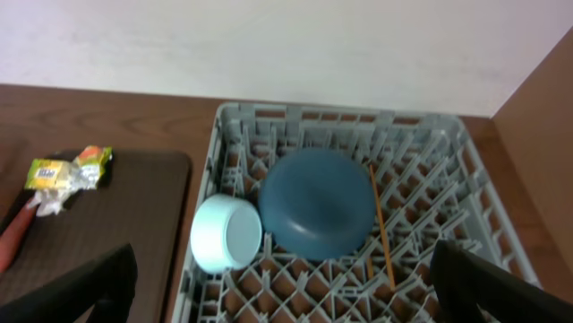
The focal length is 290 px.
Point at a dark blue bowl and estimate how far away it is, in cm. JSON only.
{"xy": [317, 202], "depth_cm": 44.9}
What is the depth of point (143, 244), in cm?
50.2
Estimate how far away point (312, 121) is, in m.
0.604
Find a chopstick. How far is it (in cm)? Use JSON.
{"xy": [390, 276], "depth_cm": 46.4}
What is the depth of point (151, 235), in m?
0.512
